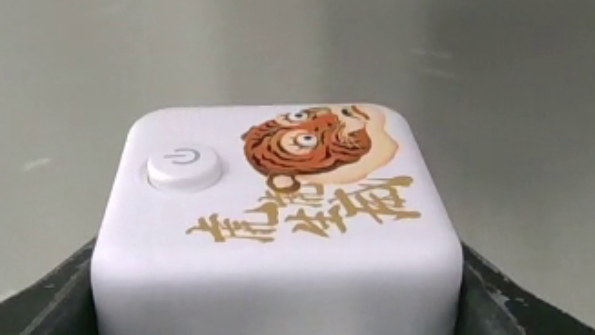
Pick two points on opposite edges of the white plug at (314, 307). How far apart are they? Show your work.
Real span ≈ 5.4 cm
Opposite edges: (98, 315), (455, 303)
Span in the image = √((455 − 98)² + (315 − 303)²) = 357 px
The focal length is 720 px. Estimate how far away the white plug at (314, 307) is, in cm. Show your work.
Depth = focal length × real span / span in the image = 720 × 5.4 / 357 = 10.9 cm
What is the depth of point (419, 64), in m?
0.179
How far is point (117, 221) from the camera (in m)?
0.111
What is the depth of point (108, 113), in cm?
24.1
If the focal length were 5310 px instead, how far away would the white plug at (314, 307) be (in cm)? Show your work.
Depth = focal length × real span / span in the image = 5310 × 5.4 / 357 = 80.3 cm
